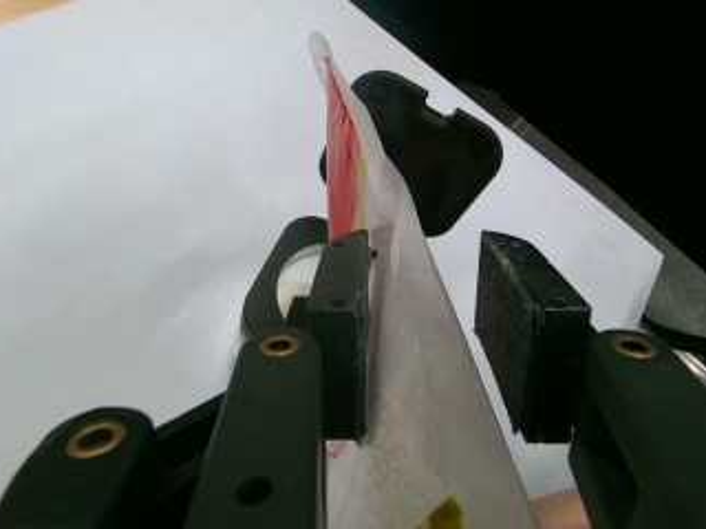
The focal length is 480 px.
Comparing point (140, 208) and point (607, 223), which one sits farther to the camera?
point (607, 223)

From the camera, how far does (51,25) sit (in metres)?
0.352

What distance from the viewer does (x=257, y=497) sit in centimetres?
5.2

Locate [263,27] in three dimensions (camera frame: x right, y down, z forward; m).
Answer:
(-0.076, -0.204, 0.414)

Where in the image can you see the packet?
(396, 331)

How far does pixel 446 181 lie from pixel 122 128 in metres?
0.235

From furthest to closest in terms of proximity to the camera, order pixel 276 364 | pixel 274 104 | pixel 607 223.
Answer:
pixel 607 223, pixel 274 104, pixel 276 364

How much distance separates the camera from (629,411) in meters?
0.060

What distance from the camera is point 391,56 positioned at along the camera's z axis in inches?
17.63

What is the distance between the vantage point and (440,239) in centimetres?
36.7

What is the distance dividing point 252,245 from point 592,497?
0.274m

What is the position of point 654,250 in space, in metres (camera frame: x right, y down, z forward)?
(0.283, -0.014, 0.434)

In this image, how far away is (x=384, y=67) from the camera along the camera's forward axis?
0.439 meters

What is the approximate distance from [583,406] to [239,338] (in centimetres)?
24.1

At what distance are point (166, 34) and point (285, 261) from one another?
258mm

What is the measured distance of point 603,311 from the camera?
381 mm

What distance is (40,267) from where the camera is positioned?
27.5cm

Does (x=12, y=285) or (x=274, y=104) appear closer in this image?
(x=12, y=285)
